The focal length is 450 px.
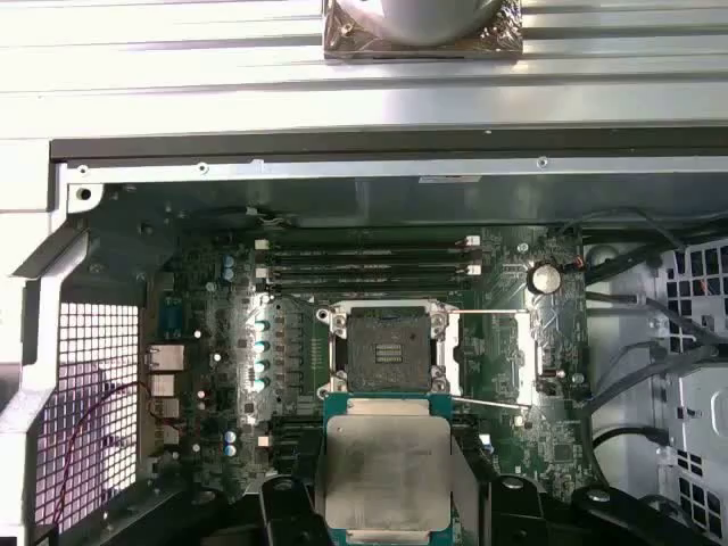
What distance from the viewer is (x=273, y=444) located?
310 millimetres

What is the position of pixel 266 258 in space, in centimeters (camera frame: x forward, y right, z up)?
(31.8, -6.6, 1.4)

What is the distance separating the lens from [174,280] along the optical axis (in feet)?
1.010

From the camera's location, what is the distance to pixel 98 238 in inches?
8.22

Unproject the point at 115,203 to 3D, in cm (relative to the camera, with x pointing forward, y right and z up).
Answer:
(21.7, -11.9, 3.6)

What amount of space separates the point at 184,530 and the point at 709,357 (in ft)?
0.934

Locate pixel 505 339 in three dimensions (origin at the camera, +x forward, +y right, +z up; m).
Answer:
(0.323, 0.103, -0.044)

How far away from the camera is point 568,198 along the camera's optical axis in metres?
0.264

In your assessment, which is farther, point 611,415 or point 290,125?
point 611,415

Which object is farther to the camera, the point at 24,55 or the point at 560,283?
the point at 560,283

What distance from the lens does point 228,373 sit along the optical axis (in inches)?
12.76

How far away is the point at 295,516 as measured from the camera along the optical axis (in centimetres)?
9.6

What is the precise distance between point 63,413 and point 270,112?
0.578 feet

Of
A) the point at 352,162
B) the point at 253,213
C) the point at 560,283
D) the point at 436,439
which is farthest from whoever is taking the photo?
the point at 560,283

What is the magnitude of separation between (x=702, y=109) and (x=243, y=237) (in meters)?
0.274

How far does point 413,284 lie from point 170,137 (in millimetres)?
193

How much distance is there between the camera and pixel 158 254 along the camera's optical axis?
10.70 inches

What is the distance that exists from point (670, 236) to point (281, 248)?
0.273 metres

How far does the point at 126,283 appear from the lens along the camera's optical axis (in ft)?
0.864

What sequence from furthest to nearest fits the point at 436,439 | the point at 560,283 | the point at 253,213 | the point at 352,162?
1. the point at 560,283
2. the point at 253,213
3. the point at 352,162
4. the point at 436,439

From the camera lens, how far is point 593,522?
0.102m

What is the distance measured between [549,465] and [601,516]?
24.2cm

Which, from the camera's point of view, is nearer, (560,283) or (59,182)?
(59,182)
